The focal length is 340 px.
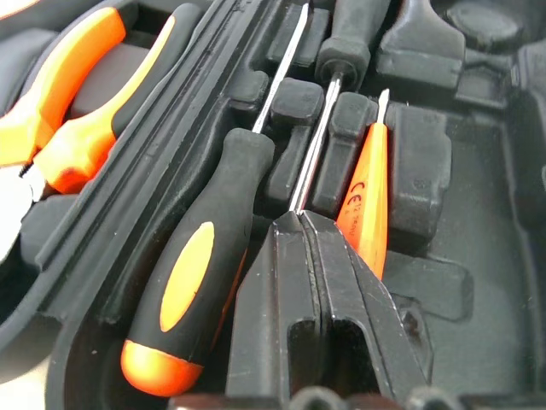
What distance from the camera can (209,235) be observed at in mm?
95

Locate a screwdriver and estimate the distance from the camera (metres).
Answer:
(316, 141), 0.118 metres

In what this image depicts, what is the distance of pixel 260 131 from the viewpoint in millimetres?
123

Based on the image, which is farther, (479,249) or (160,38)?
(160,38)

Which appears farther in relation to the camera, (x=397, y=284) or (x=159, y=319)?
(x=397, y=284)

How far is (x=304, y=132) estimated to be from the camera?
0.122 metres

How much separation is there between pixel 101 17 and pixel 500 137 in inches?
6.94

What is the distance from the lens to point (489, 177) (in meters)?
0.128

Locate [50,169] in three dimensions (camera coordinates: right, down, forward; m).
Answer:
(-0.071, -0.012, 0.107)

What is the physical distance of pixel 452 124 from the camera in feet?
0.464

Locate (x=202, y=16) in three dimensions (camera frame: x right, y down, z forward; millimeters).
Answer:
(-31, -84, 146)

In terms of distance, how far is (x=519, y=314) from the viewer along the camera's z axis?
103mm

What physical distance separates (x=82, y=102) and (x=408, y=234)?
0.130 m

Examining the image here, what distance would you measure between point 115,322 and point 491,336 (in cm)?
10.9

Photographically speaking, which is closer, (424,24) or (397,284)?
(397,284)

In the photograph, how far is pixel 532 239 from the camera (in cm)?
11.1

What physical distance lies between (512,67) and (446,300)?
0.342 feet

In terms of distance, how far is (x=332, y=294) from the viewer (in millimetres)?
77
